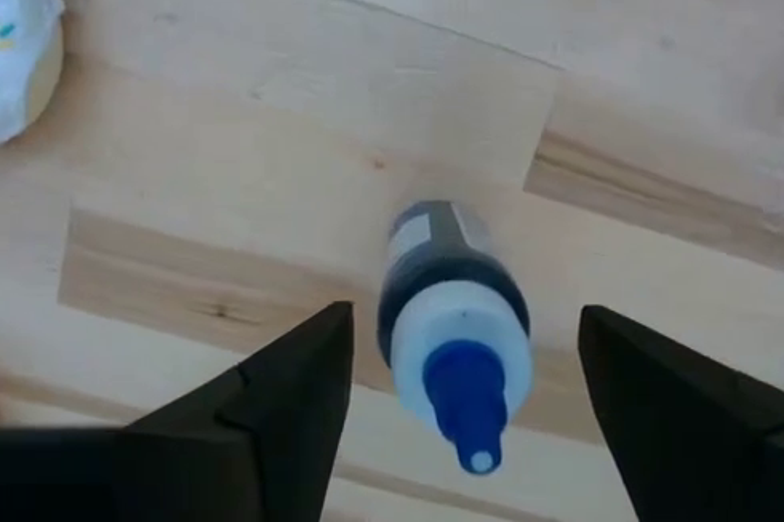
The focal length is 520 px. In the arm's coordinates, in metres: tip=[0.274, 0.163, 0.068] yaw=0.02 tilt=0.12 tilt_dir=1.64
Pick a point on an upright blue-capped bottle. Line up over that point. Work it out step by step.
Upright blue-capped bottle: at (450, 322)
Where the gripper would land: (471, 324)
Offset right in the picture ≈ -0.005 m
Offset up in the picture ≈ 0.005 m
Picture right, in the arm's axes = (cos(yaw), sin(yaw)) = (cos(0.02), sin(0.02)) = (1.000, 0.020)
Picture up, in the arm's axes = (-sin(yaw), cos(yaw)) = (-0.020, 1.000)
Move = offset right · picture right + offset up · picture up = -0.005 · (1.000, 0.020) + 0.005 · (-0.020, 1.000) = (-0.005, 0.005) m
Goal = tip + move = (0.274, 0.163) + (-0.005, 0.005) = (0.269, 0.168) m
Distance to move = √((-0.005)² + 0.005²) = 0.007 m
Lined up before the move (within 0.02 m)? 0.007 < 0.02, so yes
